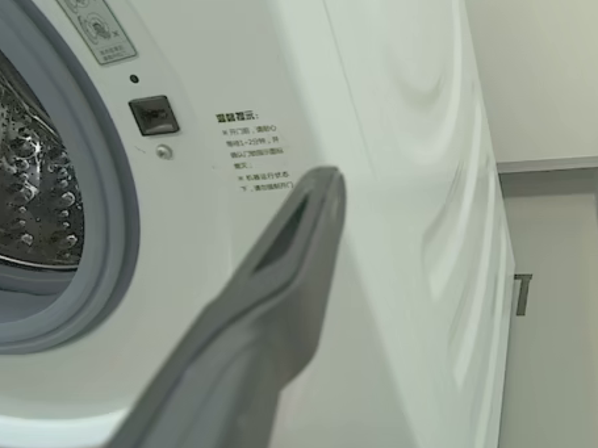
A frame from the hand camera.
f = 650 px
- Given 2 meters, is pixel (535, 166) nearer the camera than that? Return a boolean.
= True
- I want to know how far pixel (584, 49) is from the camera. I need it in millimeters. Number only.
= 813
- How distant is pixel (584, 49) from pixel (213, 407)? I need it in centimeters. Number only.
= 87.6
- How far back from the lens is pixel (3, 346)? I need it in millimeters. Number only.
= 498
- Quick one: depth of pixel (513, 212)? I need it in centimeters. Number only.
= 99.5
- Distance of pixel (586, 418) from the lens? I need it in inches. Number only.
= 25.4
